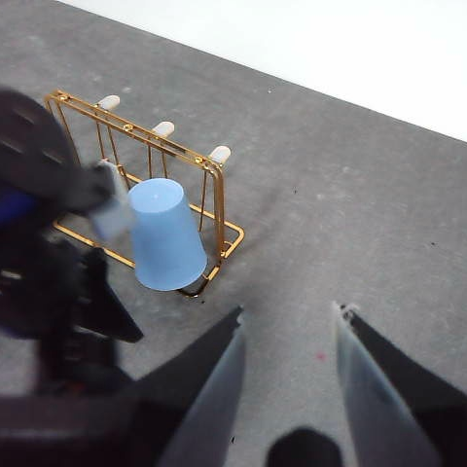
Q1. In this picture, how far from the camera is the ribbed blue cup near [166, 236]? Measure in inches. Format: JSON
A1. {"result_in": 17.7}

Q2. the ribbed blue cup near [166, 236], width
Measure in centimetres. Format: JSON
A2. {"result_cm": 7.0}

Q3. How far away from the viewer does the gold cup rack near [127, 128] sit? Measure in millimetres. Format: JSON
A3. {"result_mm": 466}

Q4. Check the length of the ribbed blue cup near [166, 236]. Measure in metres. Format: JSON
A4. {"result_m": 0.125}

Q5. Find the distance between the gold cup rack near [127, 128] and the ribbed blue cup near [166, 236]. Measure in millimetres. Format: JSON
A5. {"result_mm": 124}

